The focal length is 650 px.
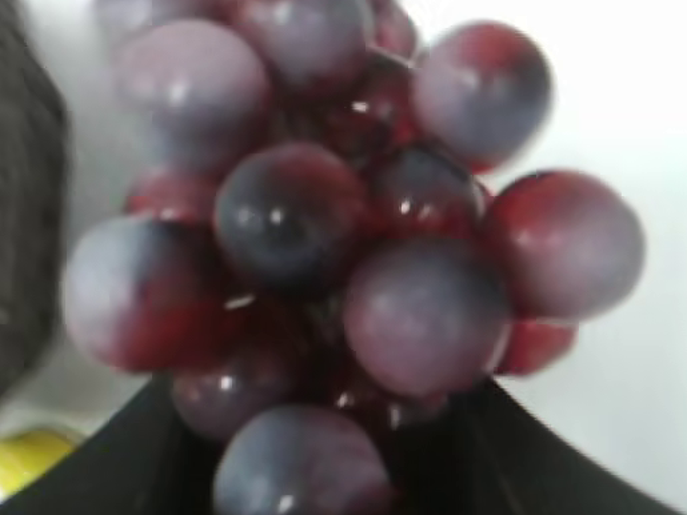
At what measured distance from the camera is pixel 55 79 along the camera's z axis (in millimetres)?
326

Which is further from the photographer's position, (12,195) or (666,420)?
(666,420)

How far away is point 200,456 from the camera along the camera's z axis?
91 millimetres

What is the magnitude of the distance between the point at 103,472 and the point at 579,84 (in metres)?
0.273

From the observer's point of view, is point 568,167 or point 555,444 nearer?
point 555,444

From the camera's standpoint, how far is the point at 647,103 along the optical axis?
289mm

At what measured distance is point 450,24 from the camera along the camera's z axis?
29.6cm

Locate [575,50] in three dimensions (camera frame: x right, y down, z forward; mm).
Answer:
(102, -91, 290)

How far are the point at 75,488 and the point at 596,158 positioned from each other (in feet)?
0.896

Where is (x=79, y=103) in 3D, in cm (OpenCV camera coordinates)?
(-13.2, -7.7, 32.3)

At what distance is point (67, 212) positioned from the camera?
1.082 feet

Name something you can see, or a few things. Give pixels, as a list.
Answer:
- grapes (336, 235)

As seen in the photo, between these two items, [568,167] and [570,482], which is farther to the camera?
[568,167]

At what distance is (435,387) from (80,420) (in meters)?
0.302

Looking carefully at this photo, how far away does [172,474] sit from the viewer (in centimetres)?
7.7

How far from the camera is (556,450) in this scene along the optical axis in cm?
7.9

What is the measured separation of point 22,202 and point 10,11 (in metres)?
0.068

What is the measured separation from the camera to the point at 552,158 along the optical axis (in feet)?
0.972
